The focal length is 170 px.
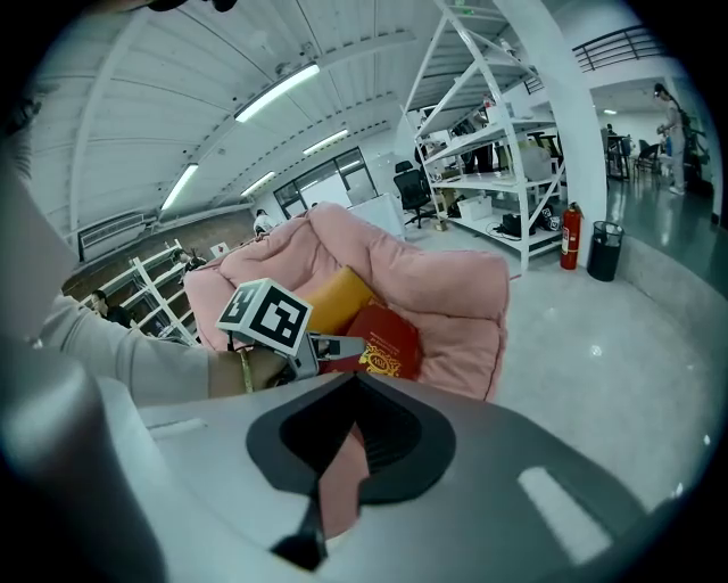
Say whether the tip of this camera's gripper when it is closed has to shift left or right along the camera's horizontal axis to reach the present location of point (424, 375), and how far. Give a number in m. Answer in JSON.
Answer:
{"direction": "right", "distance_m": 0.150}

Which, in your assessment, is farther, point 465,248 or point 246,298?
point 465,248

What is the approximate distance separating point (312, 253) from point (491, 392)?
2.170 feet

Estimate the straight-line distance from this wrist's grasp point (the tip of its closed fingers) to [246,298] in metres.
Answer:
0.13

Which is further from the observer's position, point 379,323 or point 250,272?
point 250,272

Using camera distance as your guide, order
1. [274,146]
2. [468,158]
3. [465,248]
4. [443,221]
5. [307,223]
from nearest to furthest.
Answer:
[307,223] < [465,248] < [443,221] < [468,158] < [274,146]

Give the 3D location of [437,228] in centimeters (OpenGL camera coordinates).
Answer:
(111.9, 89.7, -237.7)

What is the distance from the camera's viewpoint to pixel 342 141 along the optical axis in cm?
414.7

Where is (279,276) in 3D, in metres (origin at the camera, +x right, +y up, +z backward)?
(-0.276, 0.040, -0.534)

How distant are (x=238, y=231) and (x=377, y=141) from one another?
16.090 ft

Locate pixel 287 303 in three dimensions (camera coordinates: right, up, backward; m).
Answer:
(-0.082, -0.017, -0.177)

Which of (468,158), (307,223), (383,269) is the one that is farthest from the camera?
(468,158)

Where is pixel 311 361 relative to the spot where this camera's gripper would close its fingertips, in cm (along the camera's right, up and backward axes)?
(-5.1, -3.0, -7.5)

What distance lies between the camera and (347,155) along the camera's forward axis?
14.269ft

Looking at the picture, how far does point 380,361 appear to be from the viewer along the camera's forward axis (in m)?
0.34

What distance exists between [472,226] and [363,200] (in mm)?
1472

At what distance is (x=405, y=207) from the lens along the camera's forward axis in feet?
9.42

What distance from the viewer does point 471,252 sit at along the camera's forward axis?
1.190 feet

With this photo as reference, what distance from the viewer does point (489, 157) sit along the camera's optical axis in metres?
2.14

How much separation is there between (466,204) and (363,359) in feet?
6.78

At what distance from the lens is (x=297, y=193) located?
15.834ft

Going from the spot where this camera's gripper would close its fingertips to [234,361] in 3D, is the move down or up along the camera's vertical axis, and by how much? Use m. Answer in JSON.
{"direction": "down", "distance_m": 0.029}

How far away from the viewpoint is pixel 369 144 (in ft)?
13.57

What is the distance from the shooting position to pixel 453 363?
1.107 ft

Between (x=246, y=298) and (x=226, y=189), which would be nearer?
(x=246, y=298)

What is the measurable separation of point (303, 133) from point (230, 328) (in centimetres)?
485.2

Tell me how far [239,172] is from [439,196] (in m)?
4.74
